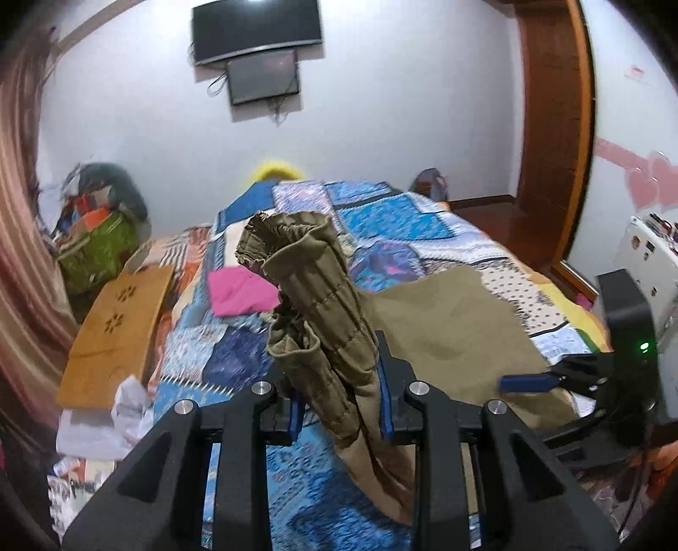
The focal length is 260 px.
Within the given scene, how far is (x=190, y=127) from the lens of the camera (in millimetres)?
1137

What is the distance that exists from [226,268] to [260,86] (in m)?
1.11

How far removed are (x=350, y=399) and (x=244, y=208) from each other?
766 millimetres

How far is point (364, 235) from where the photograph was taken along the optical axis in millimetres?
591

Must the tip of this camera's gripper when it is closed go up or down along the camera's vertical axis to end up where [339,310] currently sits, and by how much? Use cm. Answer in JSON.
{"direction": "up", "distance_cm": 2.2}

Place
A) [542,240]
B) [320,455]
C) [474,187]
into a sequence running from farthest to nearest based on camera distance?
[474,187] → [542,240] → [320,455]

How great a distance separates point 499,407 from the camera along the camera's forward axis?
0.06 m

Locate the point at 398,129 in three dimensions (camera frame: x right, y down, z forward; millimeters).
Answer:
(387, -943, 1489)

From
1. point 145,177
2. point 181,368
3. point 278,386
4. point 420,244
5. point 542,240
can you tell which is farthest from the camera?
point 542,240

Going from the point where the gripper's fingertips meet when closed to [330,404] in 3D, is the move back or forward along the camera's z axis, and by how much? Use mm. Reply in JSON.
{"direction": "back", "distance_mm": 45}

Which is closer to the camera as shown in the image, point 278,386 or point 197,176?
point 278,386

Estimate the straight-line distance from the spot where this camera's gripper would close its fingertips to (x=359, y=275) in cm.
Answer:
28.8

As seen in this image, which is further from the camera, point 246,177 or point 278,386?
point 246,177

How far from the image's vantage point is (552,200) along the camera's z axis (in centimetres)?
152.8

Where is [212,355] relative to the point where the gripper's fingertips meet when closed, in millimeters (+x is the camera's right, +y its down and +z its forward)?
(-203, 97, 232)

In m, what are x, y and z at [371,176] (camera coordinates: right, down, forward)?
(0.208, -0.635, 1.633)

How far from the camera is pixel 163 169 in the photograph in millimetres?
1205

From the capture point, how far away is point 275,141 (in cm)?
134.7

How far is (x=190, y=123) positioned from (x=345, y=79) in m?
0.94

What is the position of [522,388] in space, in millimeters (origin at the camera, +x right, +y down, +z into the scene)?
(151, 96, 160)

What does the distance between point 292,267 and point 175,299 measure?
709 millimetres

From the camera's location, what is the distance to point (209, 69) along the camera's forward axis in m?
0.97

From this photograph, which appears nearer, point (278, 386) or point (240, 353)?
point (278, 386)

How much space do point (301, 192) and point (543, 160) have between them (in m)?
2.05

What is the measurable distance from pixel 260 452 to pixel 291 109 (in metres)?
1.58

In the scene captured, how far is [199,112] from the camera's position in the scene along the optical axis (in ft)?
3.63

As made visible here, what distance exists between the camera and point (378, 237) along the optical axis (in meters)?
0.53
